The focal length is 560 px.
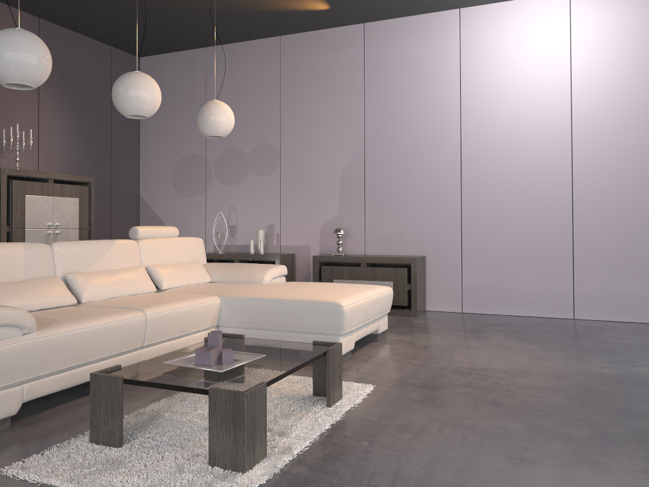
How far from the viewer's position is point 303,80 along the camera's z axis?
621cm

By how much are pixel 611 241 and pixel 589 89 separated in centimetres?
139

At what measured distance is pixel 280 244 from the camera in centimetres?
630

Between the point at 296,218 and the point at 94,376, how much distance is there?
4125 millimetres

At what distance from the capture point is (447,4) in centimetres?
544

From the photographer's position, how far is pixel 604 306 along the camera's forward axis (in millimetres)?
5003

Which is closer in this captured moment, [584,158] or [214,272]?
[214,272]

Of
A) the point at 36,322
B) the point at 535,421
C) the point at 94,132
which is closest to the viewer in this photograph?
the point at 535,421

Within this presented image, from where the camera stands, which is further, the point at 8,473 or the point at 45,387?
the point at 45,387

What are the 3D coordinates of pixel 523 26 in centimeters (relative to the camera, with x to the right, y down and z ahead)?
(188, -179, 531)

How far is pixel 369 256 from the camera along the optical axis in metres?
5.52

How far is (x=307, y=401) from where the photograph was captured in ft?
8.78

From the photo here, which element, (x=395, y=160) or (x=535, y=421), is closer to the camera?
(x=535, y=421)

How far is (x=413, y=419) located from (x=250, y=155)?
447cm

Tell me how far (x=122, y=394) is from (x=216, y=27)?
479 centimetres

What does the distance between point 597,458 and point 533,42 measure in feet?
13.8

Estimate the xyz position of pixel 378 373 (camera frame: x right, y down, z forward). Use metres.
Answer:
(0.31, 0.91, 3.23)

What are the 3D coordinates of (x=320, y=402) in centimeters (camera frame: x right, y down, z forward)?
(-2, 89, 267)

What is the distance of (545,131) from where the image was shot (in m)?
5.22

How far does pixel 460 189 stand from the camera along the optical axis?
5.52 m

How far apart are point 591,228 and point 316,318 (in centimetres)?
297

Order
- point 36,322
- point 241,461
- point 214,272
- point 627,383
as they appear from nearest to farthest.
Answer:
1. point 241,461
2. point 36,322
3. point 627,383
4. point 214,272

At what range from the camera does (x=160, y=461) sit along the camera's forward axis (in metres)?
1.99
